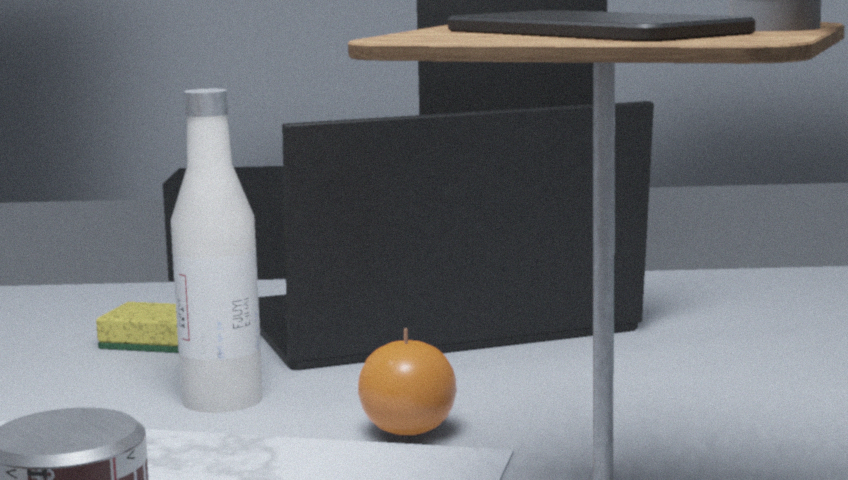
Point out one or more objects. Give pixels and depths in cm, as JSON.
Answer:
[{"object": "laptop", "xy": [452, 231], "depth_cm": 112.7}, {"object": "bottle", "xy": [215, 268], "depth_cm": 100.0}]

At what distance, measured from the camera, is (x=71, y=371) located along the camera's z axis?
113.2 centimetres

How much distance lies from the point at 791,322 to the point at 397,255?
36.4 centimetres

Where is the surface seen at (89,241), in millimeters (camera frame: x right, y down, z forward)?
(-1114, 5, 4680)

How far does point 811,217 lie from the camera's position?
479.5 cm

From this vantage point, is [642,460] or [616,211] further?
[616,211]

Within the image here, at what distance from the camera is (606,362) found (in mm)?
742

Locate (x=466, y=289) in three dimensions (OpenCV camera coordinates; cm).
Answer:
(3.5, 4.0, 114.6)

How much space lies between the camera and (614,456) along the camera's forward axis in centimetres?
91.6

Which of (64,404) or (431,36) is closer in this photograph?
(431,36)

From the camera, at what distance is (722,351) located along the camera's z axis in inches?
45.07

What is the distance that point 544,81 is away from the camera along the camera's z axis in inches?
97.94

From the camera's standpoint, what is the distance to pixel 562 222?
115.7 centimetres

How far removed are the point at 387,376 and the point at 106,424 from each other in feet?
0.99

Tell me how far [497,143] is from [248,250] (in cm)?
22.9

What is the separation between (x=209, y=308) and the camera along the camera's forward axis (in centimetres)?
100.6

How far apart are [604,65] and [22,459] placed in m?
0.34

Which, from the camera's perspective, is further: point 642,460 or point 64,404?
point 64,404
